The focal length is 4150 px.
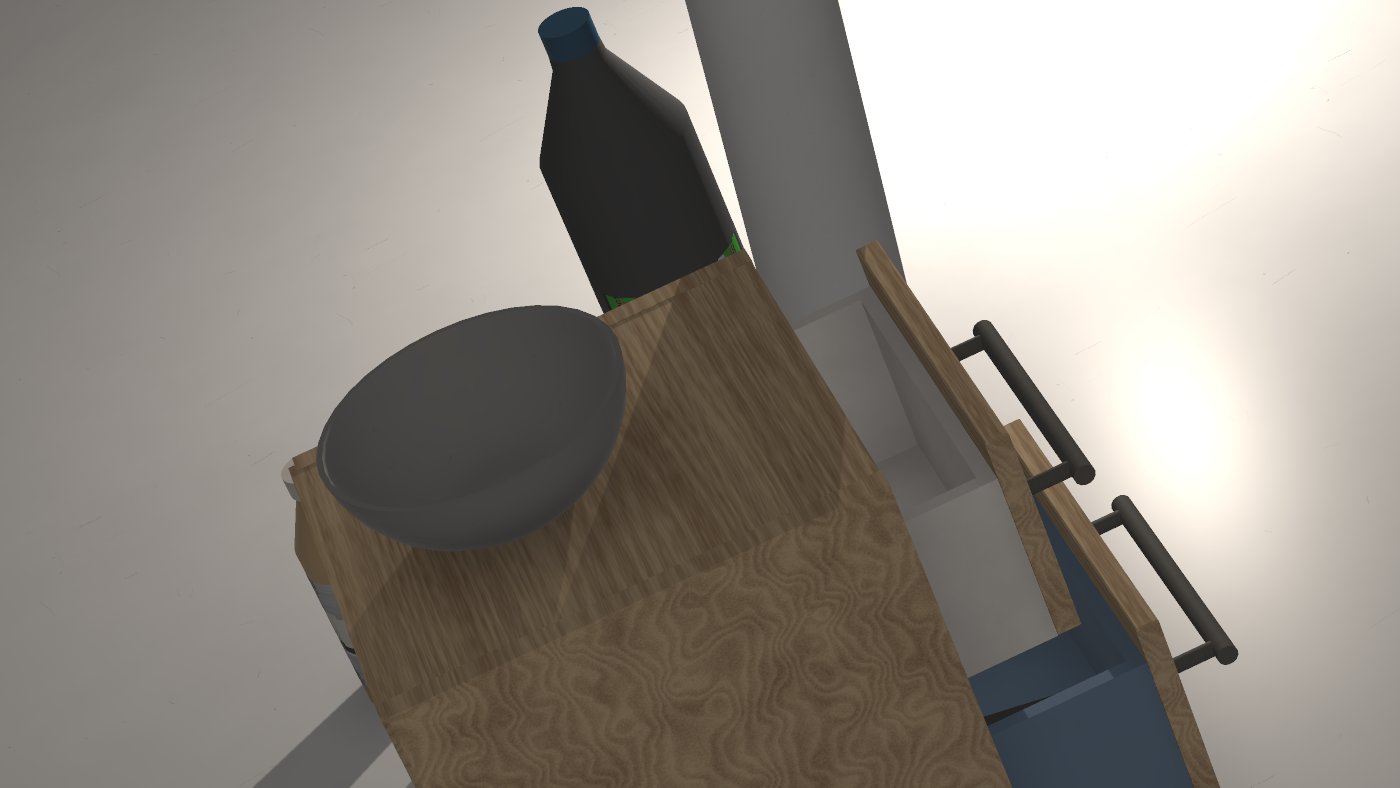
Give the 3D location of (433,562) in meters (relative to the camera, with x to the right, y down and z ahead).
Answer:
(-0.125, 0.079, 1.942)

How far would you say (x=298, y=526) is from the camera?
230.0cm

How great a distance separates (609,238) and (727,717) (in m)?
0.460

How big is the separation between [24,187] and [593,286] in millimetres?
828

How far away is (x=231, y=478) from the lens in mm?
2613

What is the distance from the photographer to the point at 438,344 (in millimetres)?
1997

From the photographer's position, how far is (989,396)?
2398 millimetres

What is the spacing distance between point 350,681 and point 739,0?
0.536 meters

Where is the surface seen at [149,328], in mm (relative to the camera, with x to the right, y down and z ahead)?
(-372, -44, 2803)

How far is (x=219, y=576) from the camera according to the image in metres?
2.526

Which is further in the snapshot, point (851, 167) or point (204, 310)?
point (204, 310)

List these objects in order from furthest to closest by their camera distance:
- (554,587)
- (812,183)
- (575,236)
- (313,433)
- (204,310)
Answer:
1. (204,310)
2. (313,433)
3. (575,236)
4. (812,183)
5. (554,587)

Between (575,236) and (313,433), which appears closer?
(575,236)

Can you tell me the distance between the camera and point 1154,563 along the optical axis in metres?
2.092

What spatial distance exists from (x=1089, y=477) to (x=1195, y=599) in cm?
13.8

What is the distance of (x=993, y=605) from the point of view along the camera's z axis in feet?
6.360

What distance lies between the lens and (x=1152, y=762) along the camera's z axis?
6.586 ft

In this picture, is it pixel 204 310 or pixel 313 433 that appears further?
pixel 204 310

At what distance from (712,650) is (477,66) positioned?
1.129 metres

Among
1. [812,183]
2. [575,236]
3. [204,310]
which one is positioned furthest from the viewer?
[204,310]

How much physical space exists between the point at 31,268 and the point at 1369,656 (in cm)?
118.3

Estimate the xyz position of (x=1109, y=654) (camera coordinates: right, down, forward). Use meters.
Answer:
(0.201, 0.128, 2.038)

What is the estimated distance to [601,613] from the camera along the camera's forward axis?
6.107ft
